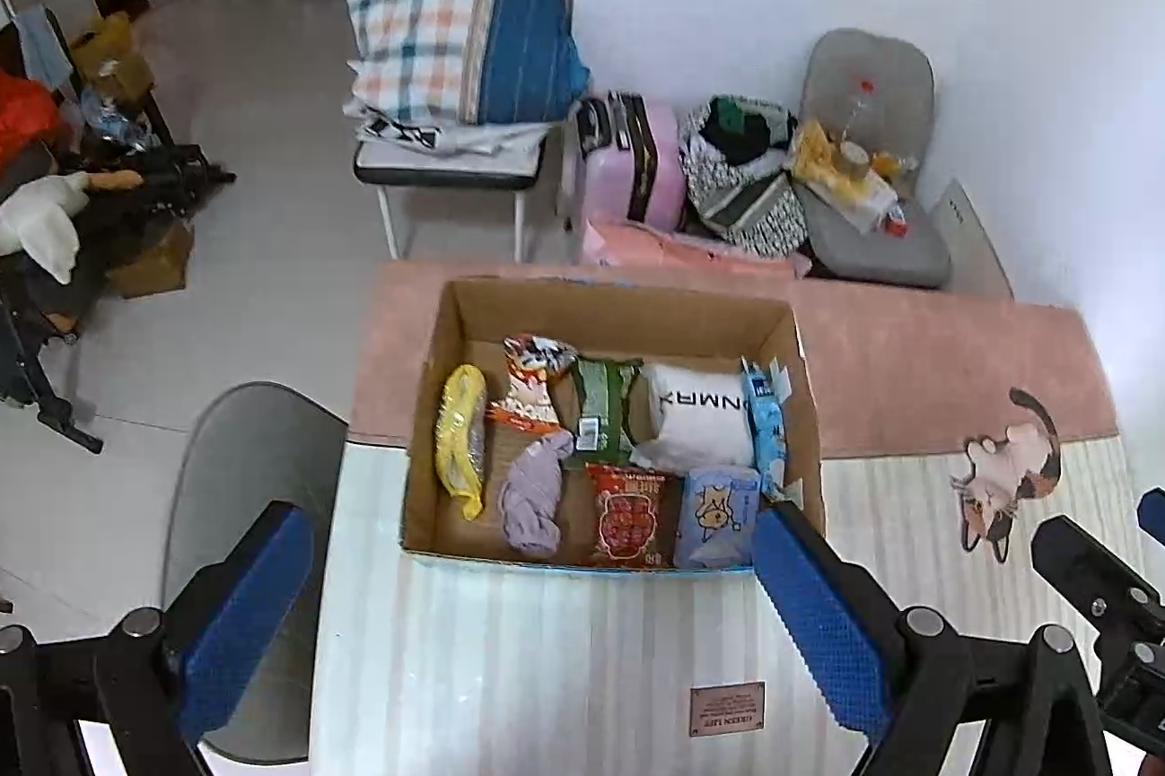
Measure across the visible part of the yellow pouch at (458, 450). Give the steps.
Physical span ≈ 12.5 cm
Edge pixels: (457, 500), (462, 364)
Span in pixels = √((462 − 457)² + (500 − 364)²) = 136 px
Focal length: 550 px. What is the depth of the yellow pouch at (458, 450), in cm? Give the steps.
Distance from the camera = focal length × physical span ÷ span in pixels = 550 × 12.5 ÷ 136 = 50.6 cm
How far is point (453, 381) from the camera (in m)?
0.488
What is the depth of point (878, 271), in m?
1.031
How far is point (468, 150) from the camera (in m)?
1.141
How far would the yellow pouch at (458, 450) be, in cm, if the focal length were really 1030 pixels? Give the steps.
Distance from the camera = focal length × physical span ÷ span in pixels = 1030 × 12.5 ÷ 136 = 94.7 cm
